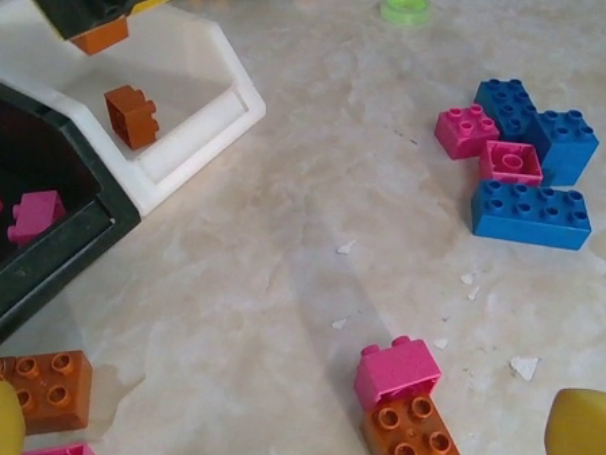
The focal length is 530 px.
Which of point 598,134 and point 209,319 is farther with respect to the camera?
point 598,134

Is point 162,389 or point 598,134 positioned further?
point 598,134

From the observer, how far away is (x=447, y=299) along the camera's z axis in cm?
30.4

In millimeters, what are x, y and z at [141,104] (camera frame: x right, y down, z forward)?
(-109, -83, 352)

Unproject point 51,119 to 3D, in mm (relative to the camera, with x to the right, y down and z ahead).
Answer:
(-131, -56, 270)

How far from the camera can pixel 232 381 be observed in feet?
0.872

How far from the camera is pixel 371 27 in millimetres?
496

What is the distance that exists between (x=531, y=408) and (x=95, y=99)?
0.361 m

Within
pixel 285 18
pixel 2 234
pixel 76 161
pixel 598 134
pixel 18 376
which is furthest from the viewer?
pixel 285 18

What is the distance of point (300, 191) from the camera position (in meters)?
0.354

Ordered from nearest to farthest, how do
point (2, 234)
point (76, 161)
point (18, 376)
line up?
1. point (18, 376)
2. point (76, 161)
3. point (2, 234)

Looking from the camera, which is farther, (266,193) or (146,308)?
(266,193)

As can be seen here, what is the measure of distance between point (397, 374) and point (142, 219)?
16.3 cm

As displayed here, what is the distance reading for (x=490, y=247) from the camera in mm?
329

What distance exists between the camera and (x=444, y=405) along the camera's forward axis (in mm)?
263

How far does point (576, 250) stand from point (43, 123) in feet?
1.036

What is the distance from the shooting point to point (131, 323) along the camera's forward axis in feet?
0.932

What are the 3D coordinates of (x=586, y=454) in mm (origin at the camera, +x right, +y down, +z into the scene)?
(45, 36, 86)

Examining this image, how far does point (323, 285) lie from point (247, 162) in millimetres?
113

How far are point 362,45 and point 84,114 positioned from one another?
0.281 metres

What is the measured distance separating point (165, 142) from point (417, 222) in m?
0.164

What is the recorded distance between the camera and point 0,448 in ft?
0.285

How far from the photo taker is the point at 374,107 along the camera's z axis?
41.7 cm
